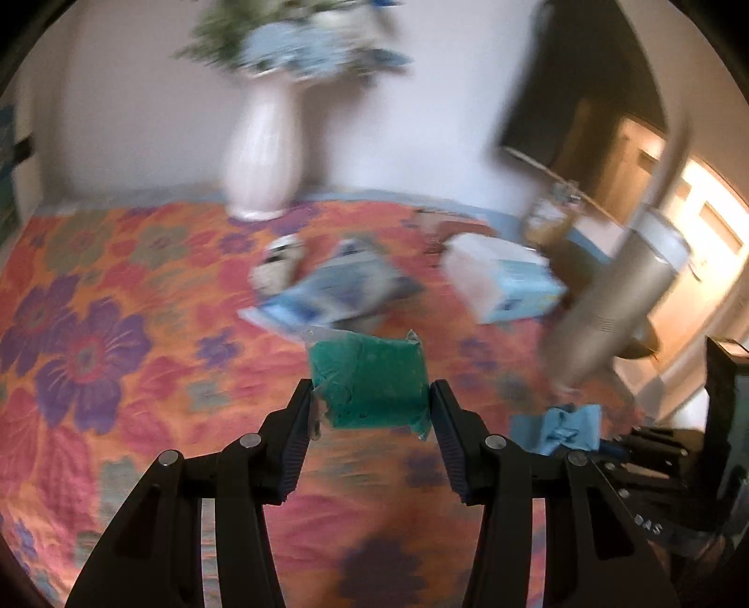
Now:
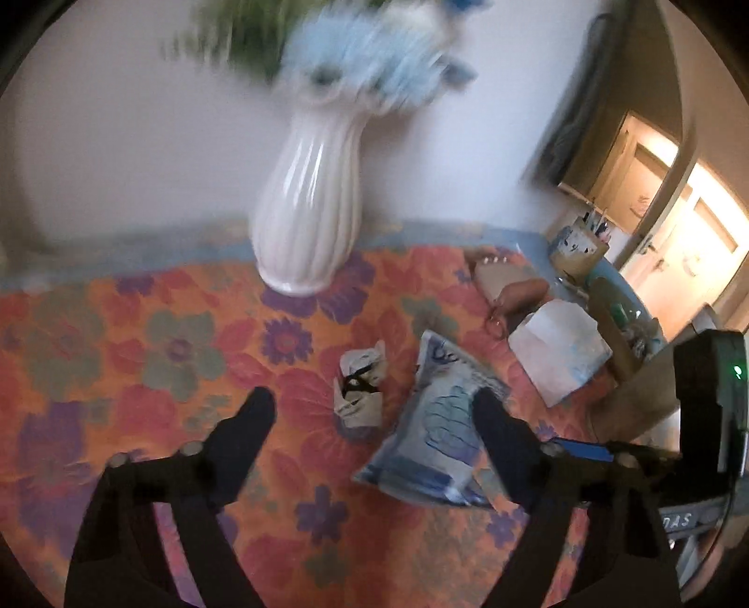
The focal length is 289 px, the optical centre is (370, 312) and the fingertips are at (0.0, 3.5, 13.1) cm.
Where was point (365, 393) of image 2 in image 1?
[274, 262]
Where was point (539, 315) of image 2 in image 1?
[464, 235]
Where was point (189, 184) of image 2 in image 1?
[187, 150]
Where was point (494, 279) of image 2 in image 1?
[431, 219]
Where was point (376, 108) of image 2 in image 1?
[298, 82]
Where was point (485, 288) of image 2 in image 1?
[424, 227]
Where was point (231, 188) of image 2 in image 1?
[215, 153]
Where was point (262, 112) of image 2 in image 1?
[235, 98]
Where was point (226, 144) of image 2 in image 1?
[212, 121]
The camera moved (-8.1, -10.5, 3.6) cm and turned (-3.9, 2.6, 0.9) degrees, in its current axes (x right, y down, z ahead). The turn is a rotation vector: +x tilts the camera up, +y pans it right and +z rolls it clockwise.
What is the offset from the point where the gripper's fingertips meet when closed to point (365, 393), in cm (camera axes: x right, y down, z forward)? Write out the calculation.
Same point in image 1: (274, 262)
Lens distortion: small
Without the rotation = (274, 262) rotated by (3.9, -2.6, -0.9) degrees = (257, 242)
Disparity in y = 242 - 393 = -151 px
Pixels from centre = 242 - 312 = -70 px
Depth = (focal length × move down - pixels from centre × move ahead) / disparity = (289 × (-10.5) - (-70) × 3.6) / (-151) = (-3034.5 - (-252)) / (-151) = -2782.5 / (-151) = 18.4 cm
Right of the camera = (x - centre x) × depth / focal length = (365 - 370) × 18.4 / 289 = -0.3 cm
Down from the camera = (y - centre y) × depth / focal length = (393 - 312) × 18.4 / 289 = 5.2 cm
From the fingertips = (right, down, depth) - fingertips = (-0.3, 5.2, 18.4) - (0.0, 3.5, 13.1) = (-0.3, 1.7, 5.3) cm
Between the fingers? no
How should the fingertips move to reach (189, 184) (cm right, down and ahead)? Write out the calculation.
Same point in image 1: (187, 150)
Lens distortion: too large to triangulate
Depth by eye ≈ 22.5 cm
Right of the camera ≈ -18.1 cm
Down from the camera ≈ -12.8 cm
From the fingertips = (right, down, depth) - fingertips = (-18.1, -12.8, 22.5) - (0.0, 3.5, 13.1) = (-18.1, -16.3, 9.4) cm
Between the fingers? no
